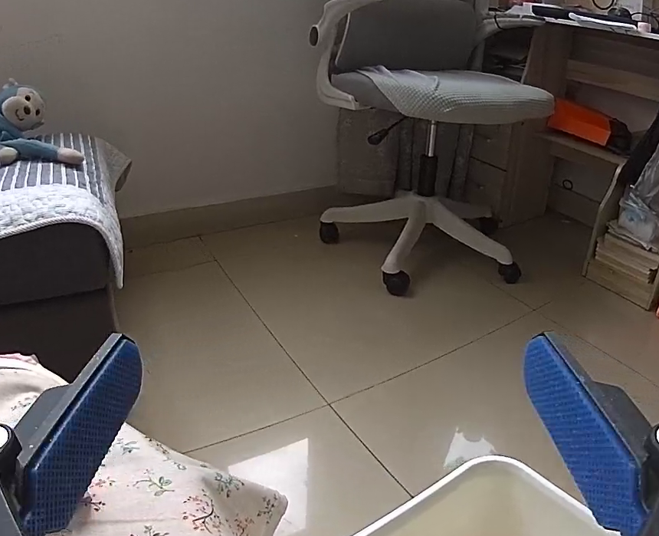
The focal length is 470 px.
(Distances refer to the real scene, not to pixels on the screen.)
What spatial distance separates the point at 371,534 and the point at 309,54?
1.28 meters

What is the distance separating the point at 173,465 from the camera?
1.275ft

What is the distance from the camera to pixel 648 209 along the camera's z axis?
1.02 metres

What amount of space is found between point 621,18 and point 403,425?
1.09m

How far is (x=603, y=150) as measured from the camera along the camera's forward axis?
4.145 ft

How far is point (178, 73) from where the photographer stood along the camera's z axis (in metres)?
1.14

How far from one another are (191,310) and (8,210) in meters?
0.54

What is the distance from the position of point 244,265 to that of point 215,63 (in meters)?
0.56

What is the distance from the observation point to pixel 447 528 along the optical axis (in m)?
0.40

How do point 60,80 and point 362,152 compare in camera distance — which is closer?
point 60,80

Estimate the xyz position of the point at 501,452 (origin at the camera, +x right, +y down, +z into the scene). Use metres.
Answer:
(0.282, 0.316, 0.714)

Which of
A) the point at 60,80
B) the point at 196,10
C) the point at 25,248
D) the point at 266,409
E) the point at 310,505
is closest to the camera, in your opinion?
the point at 25,248

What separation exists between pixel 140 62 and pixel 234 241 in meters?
0.57

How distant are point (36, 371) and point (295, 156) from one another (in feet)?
3.65

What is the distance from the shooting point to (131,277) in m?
1.14

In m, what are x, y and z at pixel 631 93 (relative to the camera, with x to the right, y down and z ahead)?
(0.969, -0.524, 1.210)

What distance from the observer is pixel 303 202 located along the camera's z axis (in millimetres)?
1506

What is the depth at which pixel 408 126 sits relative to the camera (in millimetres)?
1479

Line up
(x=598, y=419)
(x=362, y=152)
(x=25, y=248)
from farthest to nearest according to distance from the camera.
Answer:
(x=362, y=152) > (x=25, y=248) > (x=598, y=419)

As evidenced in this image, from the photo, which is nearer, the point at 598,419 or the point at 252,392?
the point at 598,419

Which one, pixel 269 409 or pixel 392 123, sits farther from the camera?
pixel 392 123

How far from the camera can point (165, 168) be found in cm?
124.5

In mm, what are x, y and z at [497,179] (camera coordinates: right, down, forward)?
(548, -280, 1454)
